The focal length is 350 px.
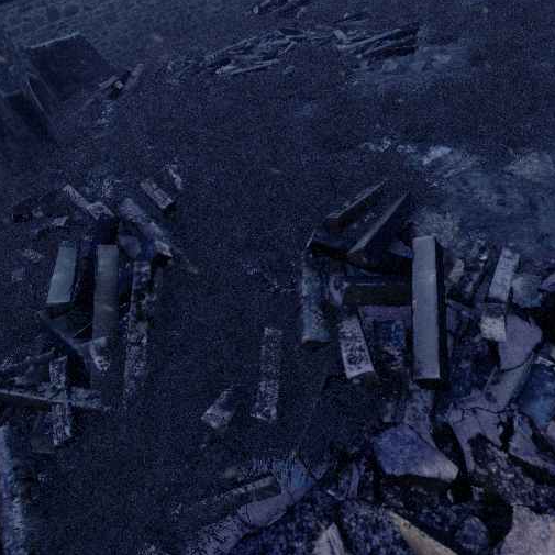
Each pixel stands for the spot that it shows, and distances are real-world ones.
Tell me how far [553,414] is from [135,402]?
294cm

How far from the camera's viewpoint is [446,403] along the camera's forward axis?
2.49 m

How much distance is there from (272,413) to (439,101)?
4.66m

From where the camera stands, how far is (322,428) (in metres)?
2.42

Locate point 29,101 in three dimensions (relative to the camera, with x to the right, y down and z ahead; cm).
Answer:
(-487, -346, 670)

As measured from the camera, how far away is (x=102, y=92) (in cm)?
908

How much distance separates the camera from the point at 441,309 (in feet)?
8.92

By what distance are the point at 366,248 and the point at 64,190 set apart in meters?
5.11

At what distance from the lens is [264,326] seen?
314cm

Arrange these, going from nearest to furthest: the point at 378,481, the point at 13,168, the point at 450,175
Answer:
the point at 378,481 → the point at 450,175 → the point at 13,168

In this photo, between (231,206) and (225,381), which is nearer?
(225,381)

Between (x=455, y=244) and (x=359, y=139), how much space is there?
2.47 metres

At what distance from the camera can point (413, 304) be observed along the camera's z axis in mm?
2784

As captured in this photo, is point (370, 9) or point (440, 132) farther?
point (370, 9)

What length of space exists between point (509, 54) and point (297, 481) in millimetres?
6605

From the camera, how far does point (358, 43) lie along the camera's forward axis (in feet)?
25.0

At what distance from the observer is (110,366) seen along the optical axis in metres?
3.11

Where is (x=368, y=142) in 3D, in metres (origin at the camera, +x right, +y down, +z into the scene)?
(1.31, -1.95, 4.94)

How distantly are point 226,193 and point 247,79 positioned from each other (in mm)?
3857

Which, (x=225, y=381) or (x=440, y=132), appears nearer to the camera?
(x=225, y=381)

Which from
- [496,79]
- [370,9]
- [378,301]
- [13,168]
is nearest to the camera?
[378,301]

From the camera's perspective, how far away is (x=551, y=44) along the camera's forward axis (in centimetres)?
543

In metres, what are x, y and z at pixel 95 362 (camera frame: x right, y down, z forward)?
(-1.62, 0.74, 3.16)
